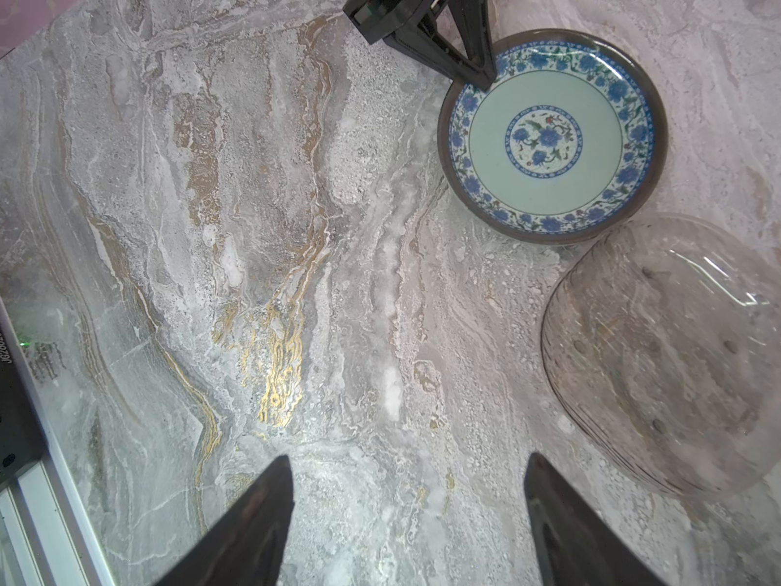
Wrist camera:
1. For the hand to aim right at the teal floral plate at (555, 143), up or down according to its camera?
Up
2. How much more must the gripper move forward for its fingers to be level with the teal floral plate?
19.4 centimeters
3. Whether the teal floral plate is to the gripper's right. Return a boolean.
True
